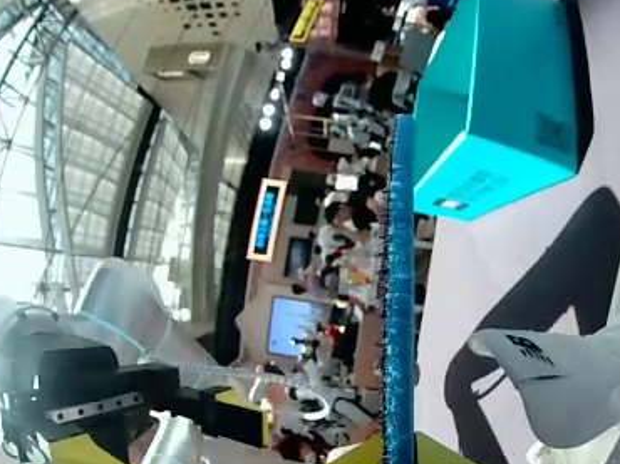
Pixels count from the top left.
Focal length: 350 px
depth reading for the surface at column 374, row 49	4877 millimetres
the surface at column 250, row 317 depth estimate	6699 millimetres
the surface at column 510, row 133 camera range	316 millimetres
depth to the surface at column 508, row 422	342 millimetres
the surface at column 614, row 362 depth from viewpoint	109 millimetres
